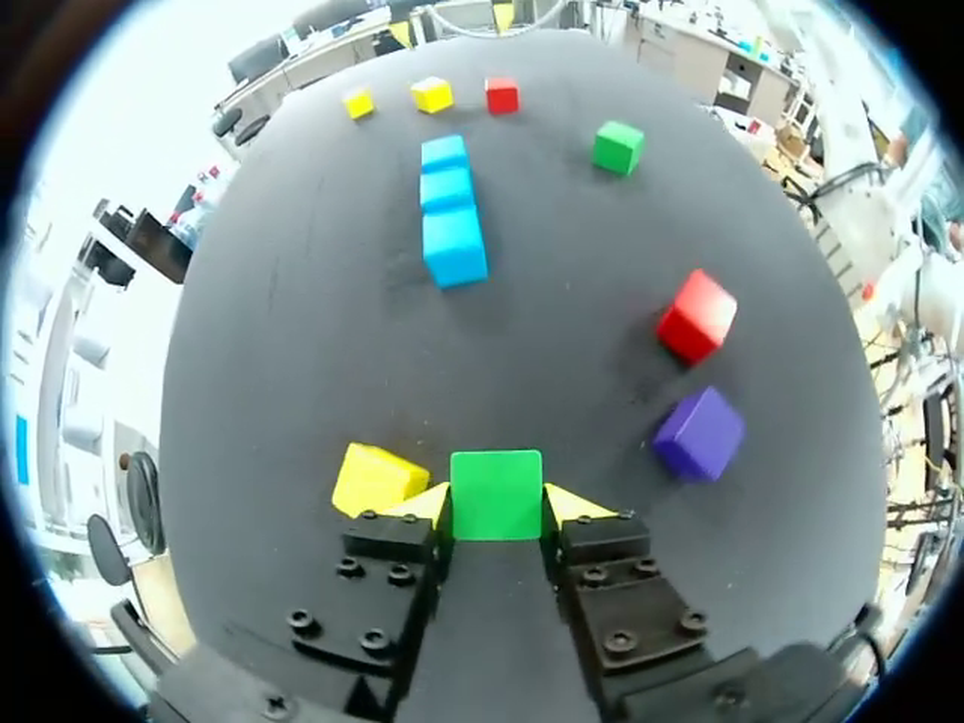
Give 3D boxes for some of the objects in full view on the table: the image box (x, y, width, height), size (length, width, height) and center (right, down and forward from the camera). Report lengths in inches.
- purple cube: [654, 387, 90, 93], [1.4, 1.4, 1.2], [3.8, 1.4, 4.8] in
- red cube: [657, 270, 81, 95], [1.5, 1.3, 1.2], [4.3, -0.9, 5.4] in
- blue cube: [423, 205, 65, 84], [1.4, 1.2, 1.2], [-0.6, -2.4, 6.6] in

